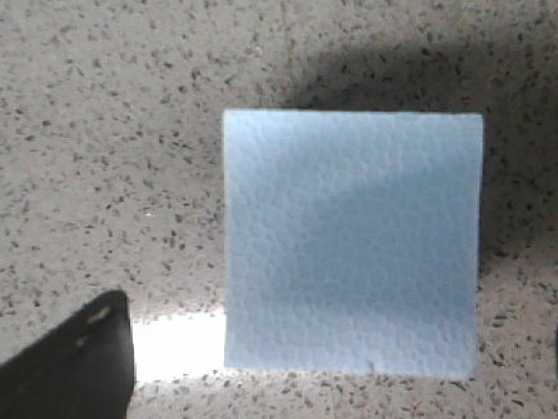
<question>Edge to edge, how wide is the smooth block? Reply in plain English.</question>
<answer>A grasp on the smooth block requires a jaw opening of about 58 millimetres.</answer>
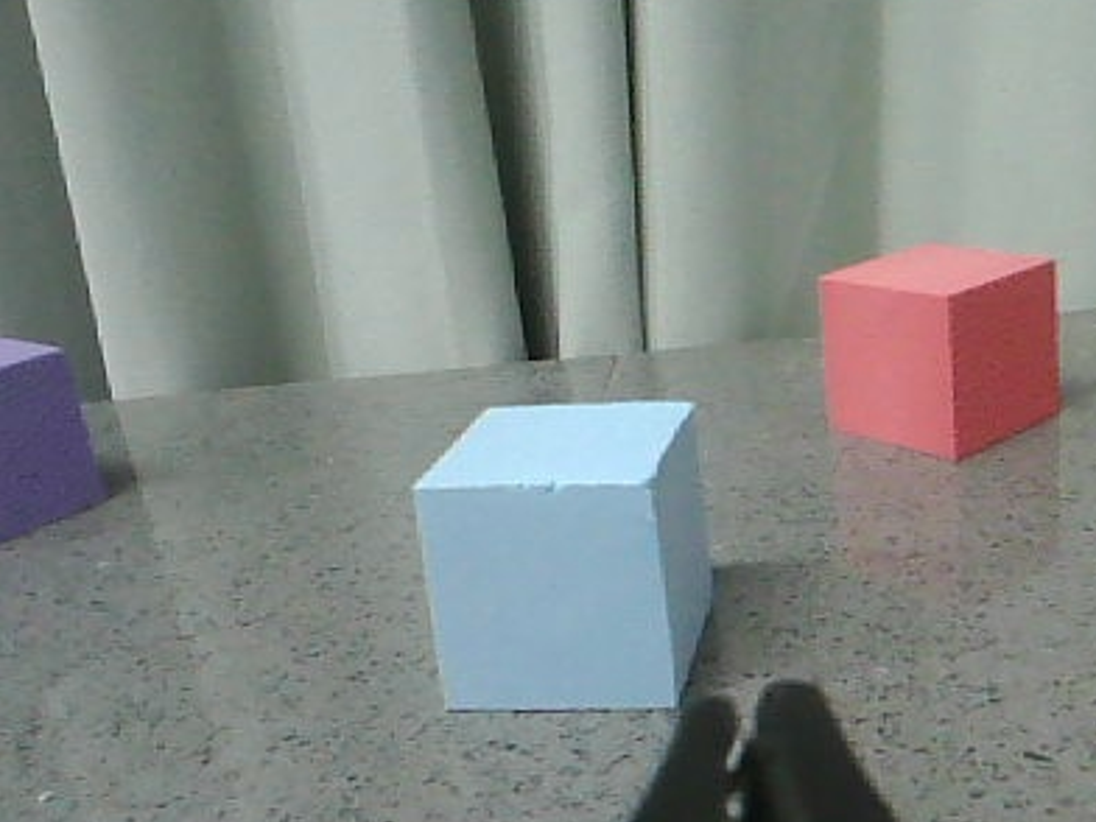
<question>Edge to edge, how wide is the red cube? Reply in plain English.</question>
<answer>A grasp on the red cube requires a jaw opening of about 84 millimetres.</answer>
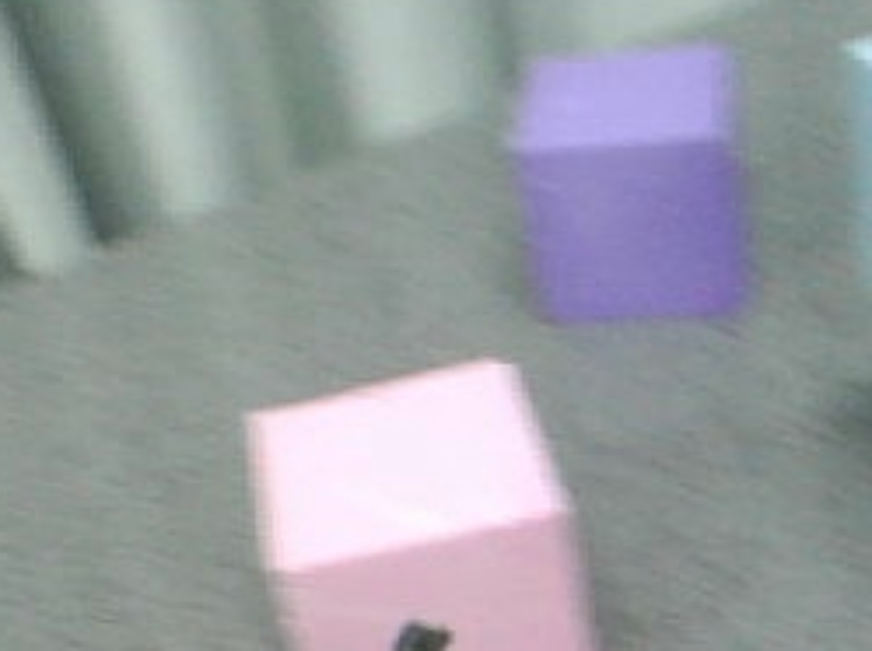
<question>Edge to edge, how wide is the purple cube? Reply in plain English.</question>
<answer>A grasp on the purple cube requires a jaw opening of about 61 millimetres.</answer>
